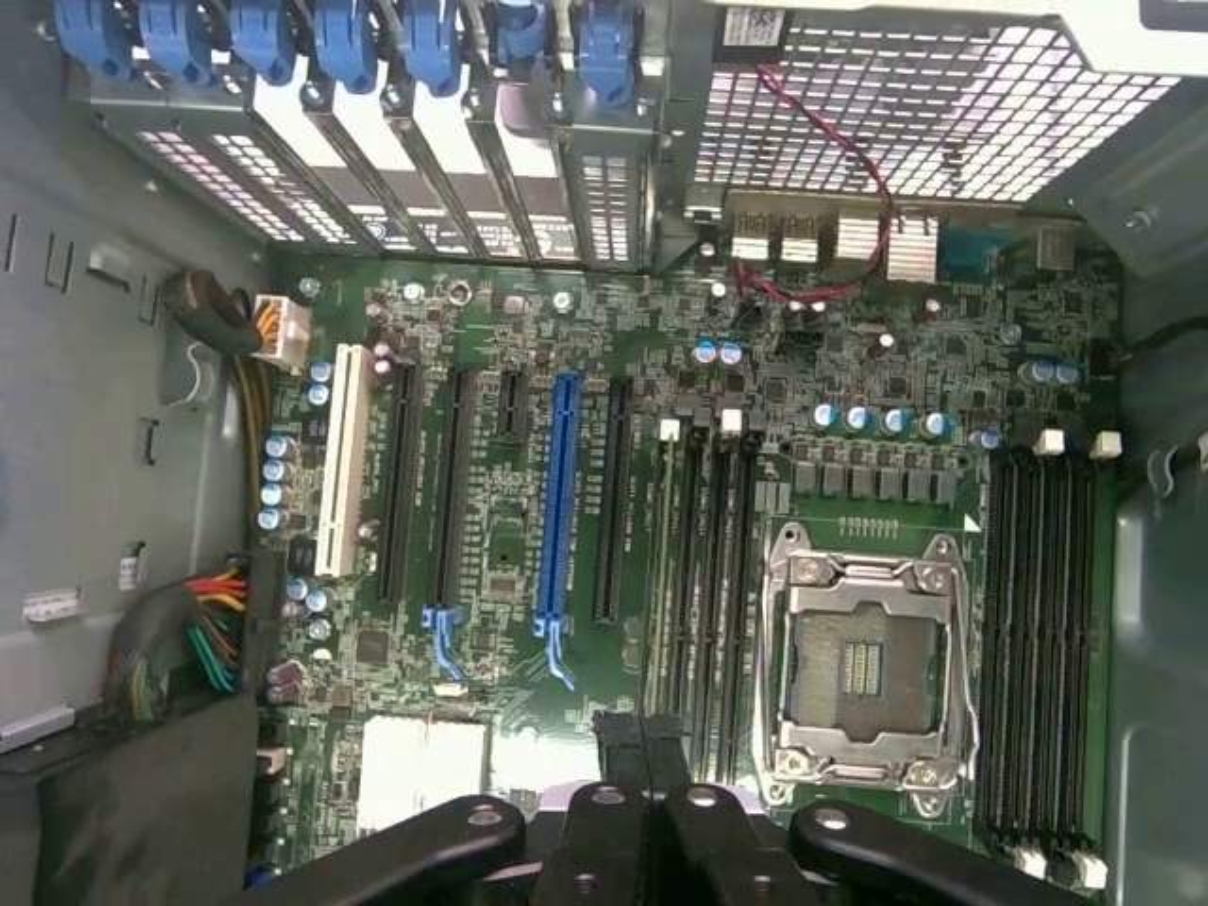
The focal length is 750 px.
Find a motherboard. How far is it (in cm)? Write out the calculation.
Position in the image: (563, 499)
Edge pixels: (274, 548), (1110, 550)
Span in pixels = sqrt((1110 - 274)**2 + (550 - 548)**2) = 836 px
Actual span ~ 31.5 cm
Distance = focal length * actual span / span in pixels = 750 * 31.5 / 836 = 28.3 cm
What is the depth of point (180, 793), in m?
0.214
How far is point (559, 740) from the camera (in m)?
0.276
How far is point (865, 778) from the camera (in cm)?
26.7
